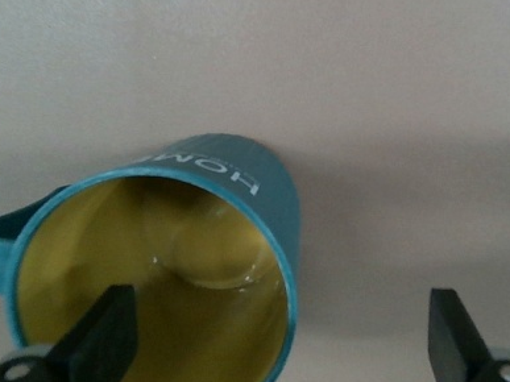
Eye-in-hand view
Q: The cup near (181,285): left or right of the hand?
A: left
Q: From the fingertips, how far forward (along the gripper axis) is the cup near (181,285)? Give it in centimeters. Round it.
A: 6 centimetres
